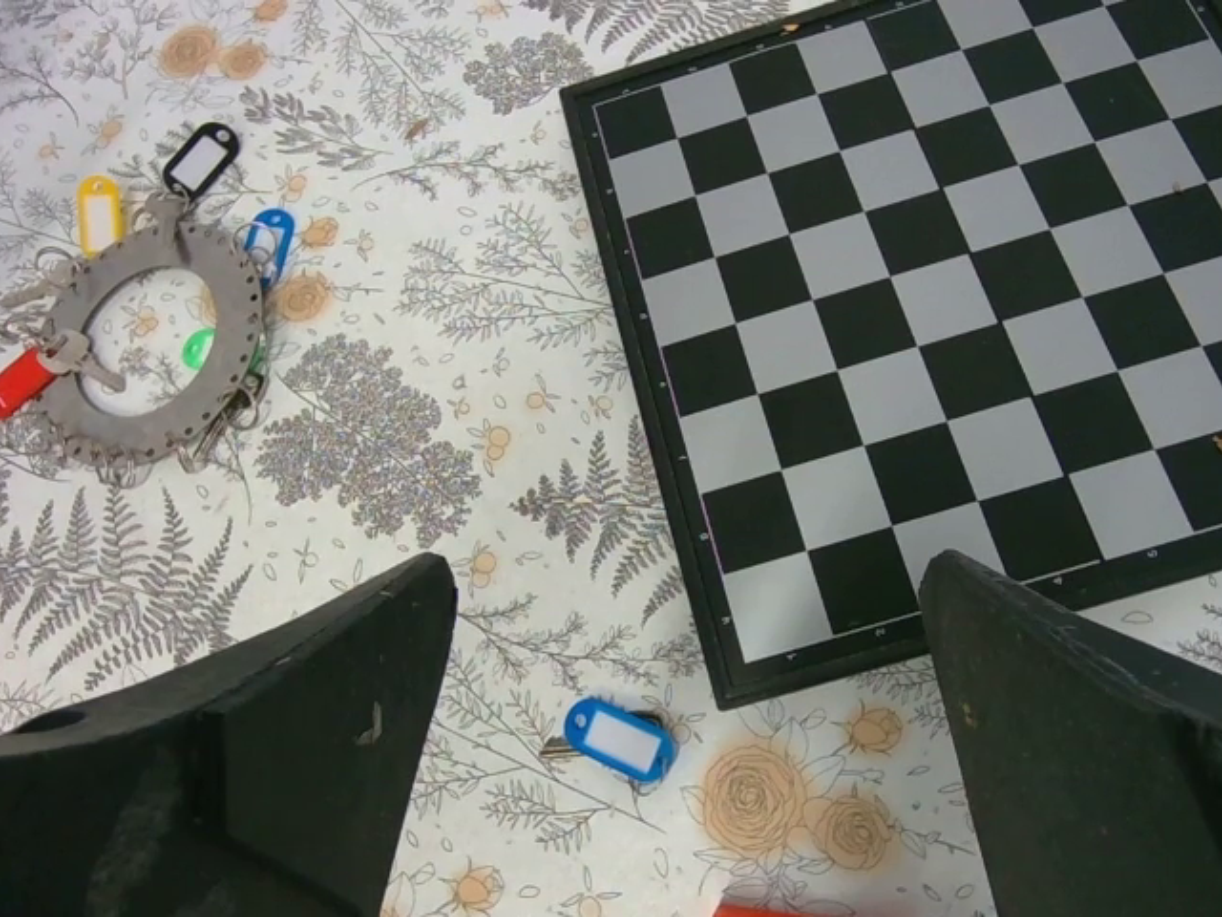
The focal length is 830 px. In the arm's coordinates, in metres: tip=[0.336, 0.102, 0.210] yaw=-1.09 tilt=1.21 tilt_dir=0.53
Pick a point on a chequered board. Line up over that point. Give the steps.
Chequered board: pixel (1024, 325)
Spot straight below the gripper: (761, 667)
Gap right in the picture ≈ 0.116 m
Gap up in the picture ≈ 0.138 m
Picture right, in the arm's axes = (cos(yaw), sin(yaw)) = (cos(-1.09), sin(-1.09)) = (0.462, -0.887)
Picture up, in the arm's axes = (-sin(yaw), cos(yaw)) = (0.887, 0.462)
Move = gap right * picture right + gap up * picture up = 0.116 * (0.462, -0.887) + 0.138 * (0.887, 0.462) = (0.176, -0.039) m
Target = tip + move = (0.336, 0.102) + (0.176, -0.039) = (0.512, 0.063) m
Distance to move = sqrt(0.176^2 + (-0.039)^2) = 0.180 m
Lined up before the move (within 0.02 m)? 0.180 >= 0.02, so no
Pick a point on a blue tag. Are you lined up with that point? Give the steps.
Blue tag: pixel (613, 736)
Spot straight below the gripper: (761, 667)
Gap right in the picture ≈ -0.062 m
Gap up in the picture ≈ -0.025 m
Picture right, in the arm's axes = (cos(yaw), sin(yaw)) = (cos(-1.09), sin(-1.09)) = (0.462, -0.887)
Picture up, in the arm's axes = (-sin(yaw), cos(yaw)) = (0.887, 0.462)
Move = gap right * picture right + gap up * picture up = -0.062 * (0.462, -0.887) + (-0.025) * (0.887, 0.462) = (-0.051, 0.043) m
Target = tip + move = (0.336, 0.102) + (-0.051, 0.043) = (0.285, 0.145) m
Distance to move = sqrt((-0.051)^2 + 0.043^2) = 0.067 m
Lined up (within 0.02 m)? 0.067 >= 0.02, so no
